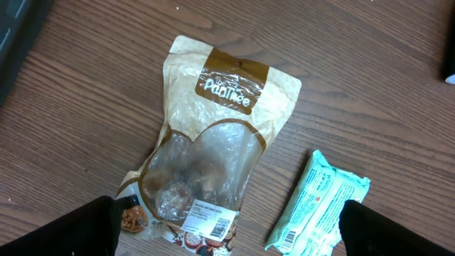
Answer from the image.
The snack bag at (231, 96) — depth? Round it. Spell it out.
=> twenty-five centimetres
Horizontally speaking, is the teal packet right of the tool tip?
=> yes
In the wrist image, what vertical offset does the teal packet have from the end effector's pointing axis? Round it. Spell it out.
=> down: fifteen centimetres
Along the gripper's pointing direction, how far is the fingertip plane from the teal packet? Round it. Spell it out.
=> eleven centimetres
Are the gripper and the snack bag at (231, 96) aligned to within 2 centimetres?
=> yes
